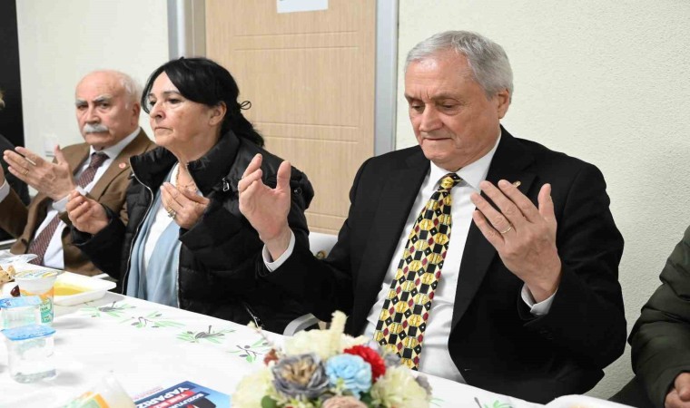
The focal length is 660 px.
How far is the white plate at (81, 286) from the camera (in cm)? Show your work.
Edges: (56, 277), (115, 287)
Physical span ≈ 16.3 cm
Span in the image = √((115 - 56)² + (287 - 277)²) = 60 px
Depth = focal length × physical span / span in the image = 660 × 16.3 / 60 = 179.3 cm
